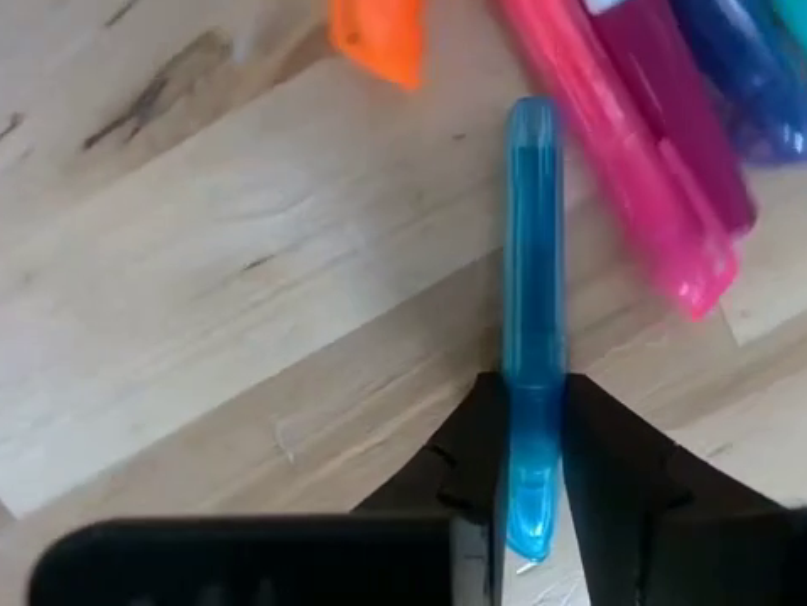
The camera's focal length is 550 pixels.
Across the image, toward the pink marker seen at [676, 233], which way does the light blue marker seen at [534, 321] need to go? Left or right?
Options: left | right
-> right
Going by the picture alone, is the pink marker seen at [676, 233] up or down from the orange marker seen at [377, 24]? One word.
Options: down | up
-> down
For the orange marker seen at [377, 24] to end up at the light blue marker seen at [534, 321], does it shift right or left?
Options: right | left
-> right
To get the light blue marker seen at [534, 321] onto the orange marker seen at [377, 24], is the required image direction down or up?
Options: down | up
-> up
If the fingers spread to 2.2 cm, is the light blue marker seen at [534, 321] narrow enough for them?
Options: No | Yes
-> Yes
